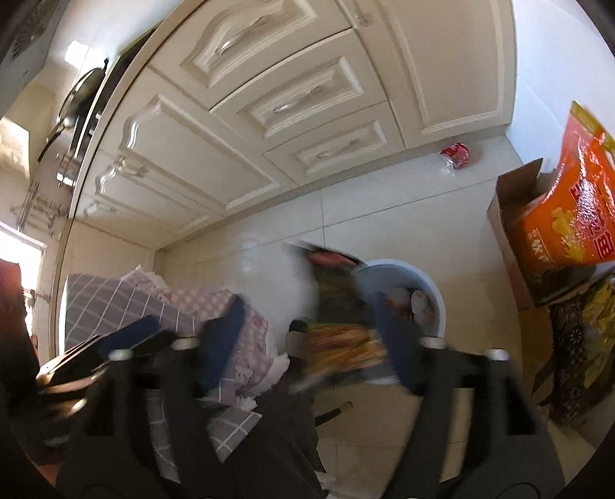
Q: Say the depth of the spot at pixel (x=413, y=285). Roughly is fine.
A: 54 centimeters
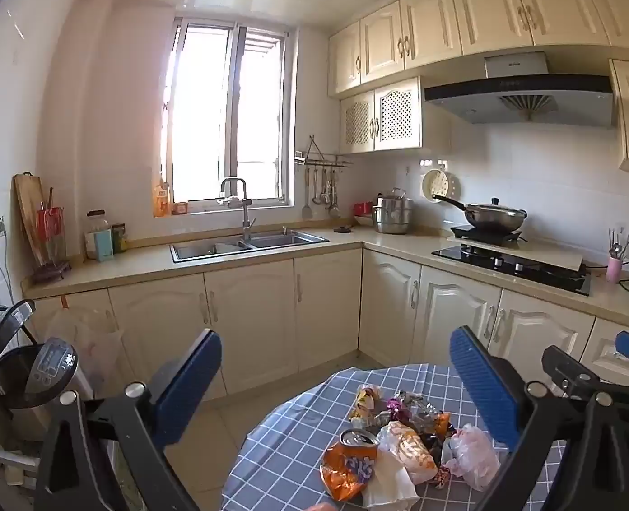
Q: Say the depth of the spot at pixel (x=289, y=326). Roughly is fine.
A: 140 centimeters
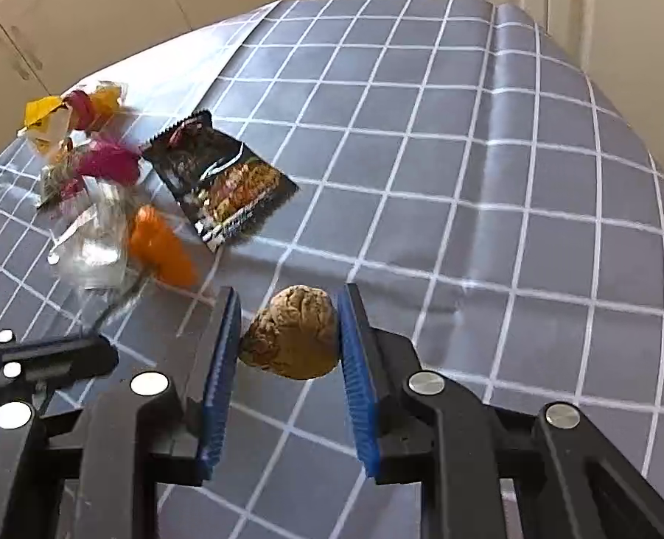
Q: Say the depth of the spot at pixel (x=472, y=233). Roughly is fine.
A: 19 centimeters
